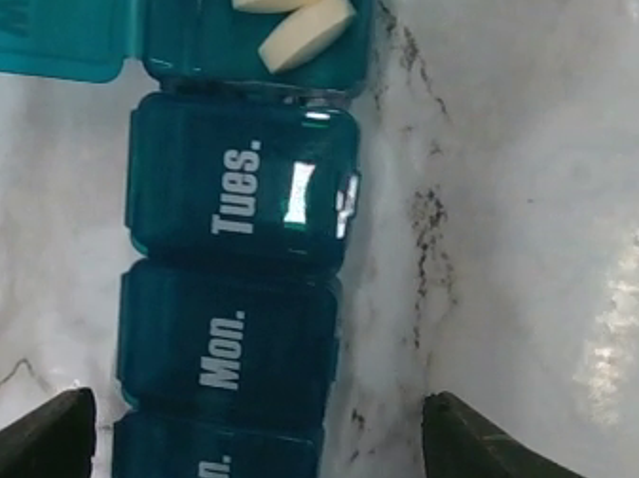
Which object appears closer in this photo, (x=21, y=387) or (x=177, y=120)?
(x=177, y=120)

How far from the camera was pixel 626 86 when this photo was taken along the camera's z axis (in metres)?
0.140

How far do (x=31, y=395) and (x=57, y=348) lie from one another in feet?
0.045

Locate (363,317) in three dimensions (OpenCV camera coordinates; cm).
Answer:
(0.9, 1.6, 15.1)

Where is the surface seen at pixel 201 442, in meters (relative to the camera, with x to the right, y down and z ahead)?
(-0.022, 0.038, 0.133)

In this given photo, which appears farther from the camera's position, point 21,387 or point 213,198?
point 21,387

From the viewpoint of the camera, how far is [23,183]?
15.7cm

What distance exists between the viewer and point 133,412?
0.444 ft

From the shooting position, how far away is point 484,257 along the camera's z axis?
146mm

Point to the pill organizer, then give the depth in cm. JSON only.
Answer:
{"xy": [237, 217], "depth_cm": 12.8}

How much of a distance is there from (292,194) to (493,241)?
0.044 meters

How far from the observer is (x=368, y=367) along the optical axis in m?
0.152

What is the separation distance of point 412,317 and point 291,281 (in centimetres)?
3.2

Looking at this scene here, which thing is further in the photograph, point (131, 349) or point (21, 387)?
point (21, 387)

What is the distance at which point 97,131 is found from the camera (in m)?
0.154

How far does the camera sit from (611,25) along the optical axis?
0.139 meters

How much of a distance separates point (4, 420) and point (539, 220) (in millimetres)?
124

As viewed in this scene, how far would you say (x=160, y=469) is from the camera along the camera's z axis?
13.5cm
